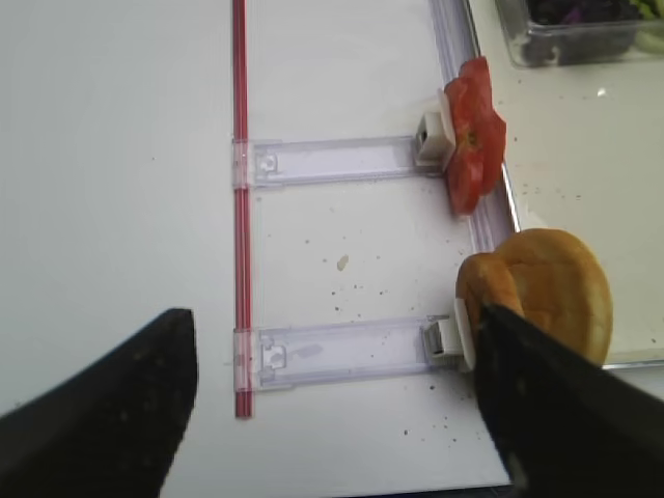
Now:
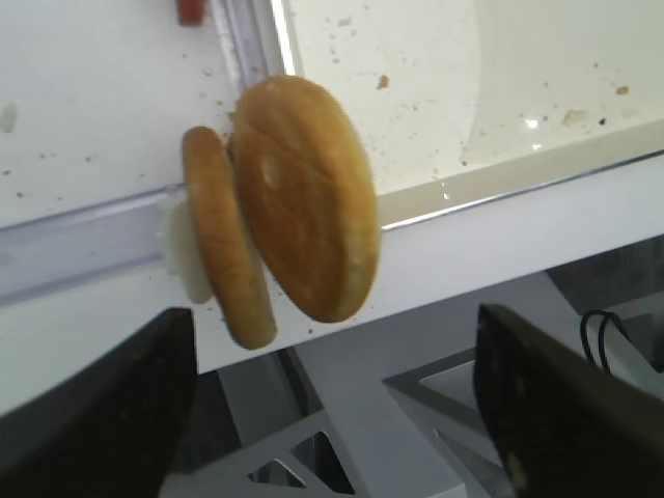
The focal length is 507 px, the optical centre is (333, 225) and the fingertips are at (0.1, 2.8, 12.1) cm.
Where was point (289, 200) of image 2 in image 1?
[537, 299]
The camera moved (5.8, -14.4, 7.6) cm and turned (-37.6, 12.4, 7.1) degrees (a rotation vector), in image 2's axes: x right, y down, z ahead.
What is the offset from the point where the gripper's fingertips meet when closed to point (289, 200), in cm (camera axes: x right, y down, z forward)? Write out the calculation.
In image 1: (537, 299)
Lens distortion: small
Without the rotation = (537, 299) rotated by (37.6, -12.4, -7.1) degrees = (420, -76)
Disparity in y = -76 - 200 = -276 px
Pixels from centre = -76 - 225 = -301 px
Depth = (focal length * move down - pixels from centre * move ahead) / disparity = (507 * (-14.4) - (-301) * 7.6) / (-276) = (-7300.8 - (-2287.6)) / (-276) = -5013.2 / (-276) = 18.2 cm
Right of the camera = (x - centre x) * depth / focal length = (289 - 333) * 18.2 / 507 = -1.6 cm
Down from the camera = (y - centre y) * depth / focal length = (200 - 225) * 18.2 / 507 = -0.9 cm
Offset = (right, down, depth) - fingertips = (-1.6, -0.9, 18.2) - (0.1, 2.8, 12.1) = (-1.7, -3.7, 6.1) cm
Between the fingers? no
